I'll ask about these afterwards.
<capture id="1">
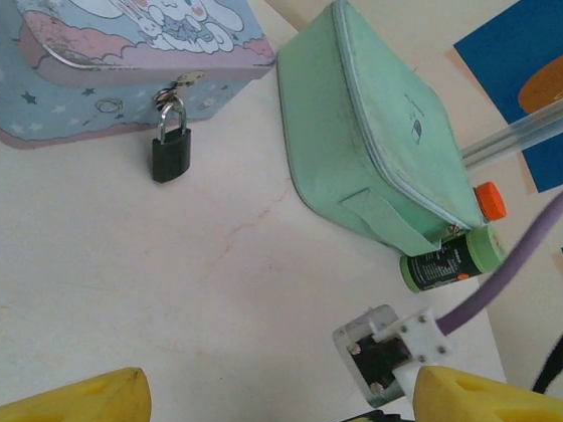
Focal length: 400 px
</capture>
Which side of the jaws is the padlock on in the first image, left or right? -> Left.
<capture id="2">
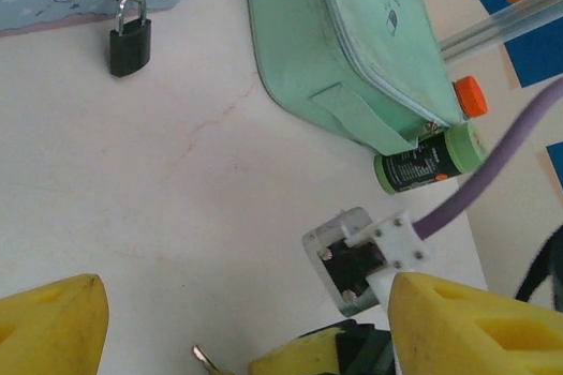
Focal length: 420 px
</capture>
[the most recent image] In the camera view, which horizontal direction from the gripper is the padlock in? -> Left.
